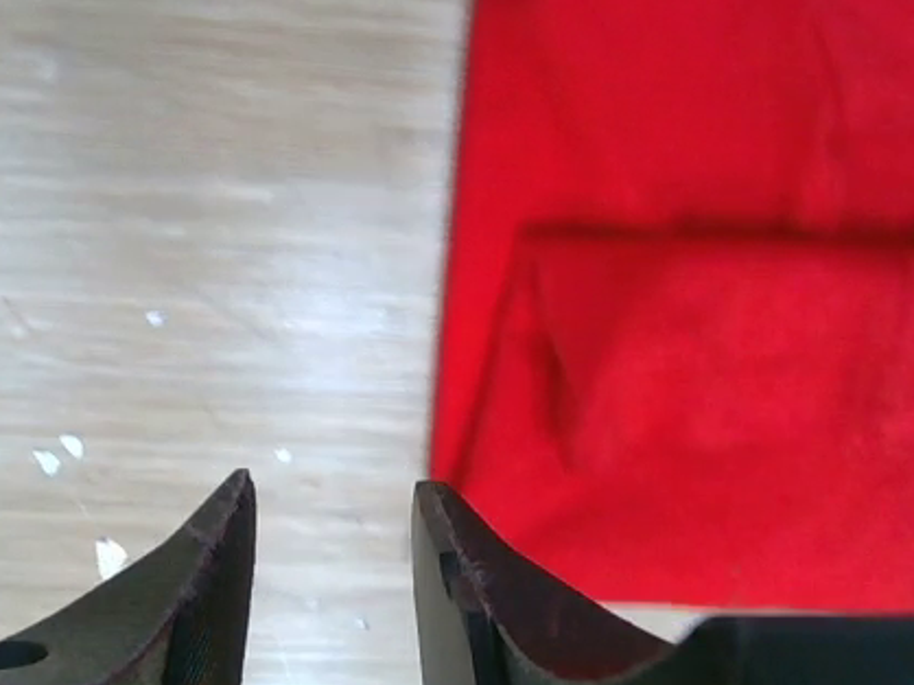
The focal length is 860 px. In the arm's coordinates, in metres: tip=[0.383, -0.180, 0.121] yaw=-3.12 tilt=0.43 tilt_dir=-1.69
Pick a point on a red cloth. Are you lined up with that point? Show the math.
Red cloth: pixel (746, 349)
Going straight down, the gripper lands at: (318, 284)
Error right in the picture ~ 0.124 m
Error up in the picture ~ -0.016 m
Picture right, in the arm's axes = (cos(yaw), sin(yaw)) = (cos(-3.12), sin(-3.12)) = (-1.000, -0.022)
Picture up, in the arm's axes = (-sin(yaw), cos(yaw)) = (0.022, -1.000)
Move = error right * picture right + error up * picture up = 0.124 * (-1.000, -0.022) + (-0.016) * (0.022, -1.000) = (-0.124, 0.013) m
Target = tip + move = (0.383, -0.180) + (-0.124, 0.013) = (0.259, -0.167) m
Distance to move = sqrt((-0.124)**2 + 0.013**2) = 0.125 m
Lined up (within 0.02 m)? 0.125 >= 0.02, so no
